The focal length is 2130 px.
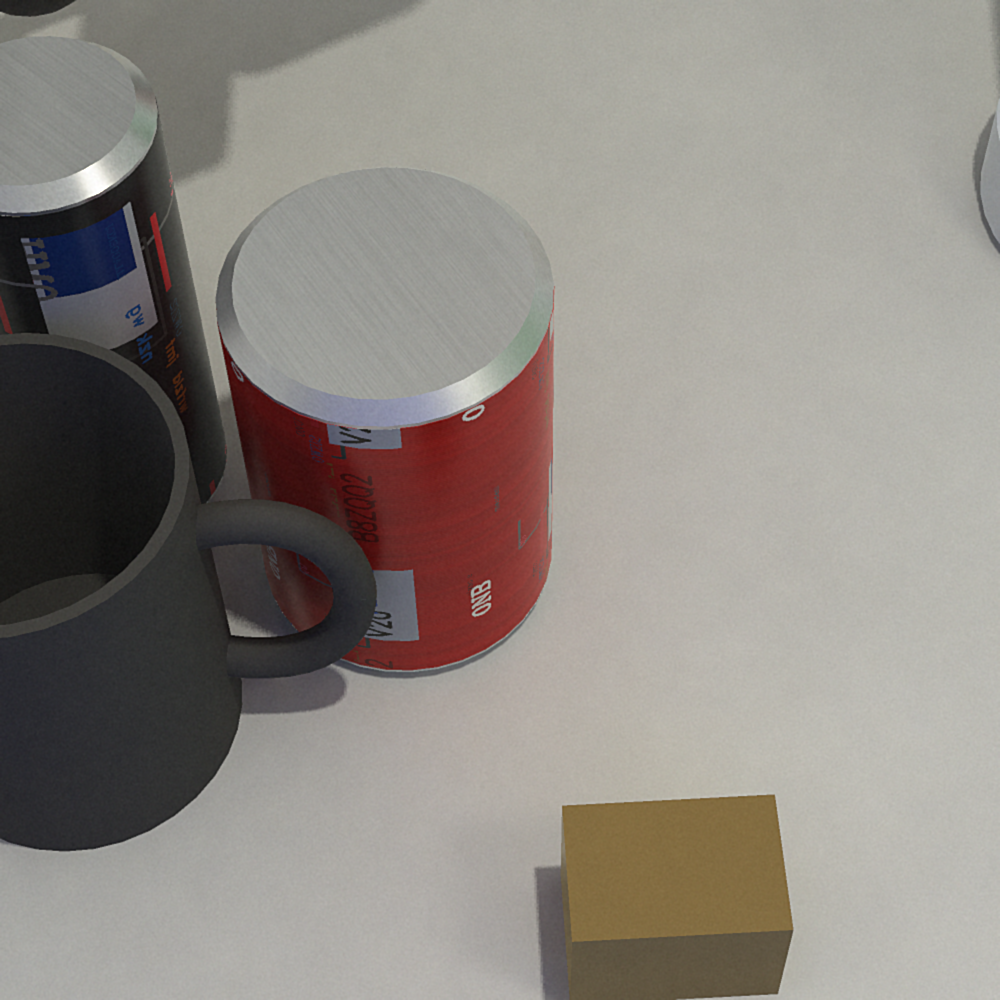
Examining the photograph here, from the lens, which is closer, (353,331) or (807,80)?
(353,331)

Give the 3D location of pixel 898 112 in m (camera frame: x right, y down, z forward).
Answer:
(0.120, -0.117, 0.641)

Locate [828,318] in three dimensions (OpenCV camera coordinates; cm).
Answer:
(9.2, -5.1, 59.6)

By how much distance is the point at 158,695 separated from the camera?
470 millimetres

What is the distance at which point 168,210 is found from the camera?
479 millimetres

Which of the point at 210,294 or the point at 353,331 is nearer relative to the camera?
the point at 353,331

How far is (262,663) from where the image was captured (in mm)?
504

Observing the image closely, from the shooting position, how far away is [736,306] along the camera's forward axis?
59.9cm

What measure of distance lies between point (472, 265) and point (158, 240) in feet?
0.237

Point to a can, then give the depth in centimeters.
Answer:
(100, 226), 45.8 centimeters

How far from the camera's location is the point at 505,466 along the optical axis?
474mm

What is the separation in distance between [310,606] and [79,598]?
2.61 inches

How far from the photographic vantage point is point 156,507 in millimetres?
508

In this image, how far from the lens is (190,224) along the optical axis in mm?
619

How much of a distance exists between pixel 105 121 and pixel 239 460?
0.442ft

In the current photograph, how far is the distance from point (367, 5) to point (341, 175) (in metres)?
0.208

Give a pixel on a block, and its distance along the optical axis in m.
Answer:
(674, 899), 0.458 m

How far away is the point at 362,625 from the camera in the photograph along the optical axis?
489mm

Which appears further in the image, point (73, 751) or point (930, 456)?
point (930, 456)
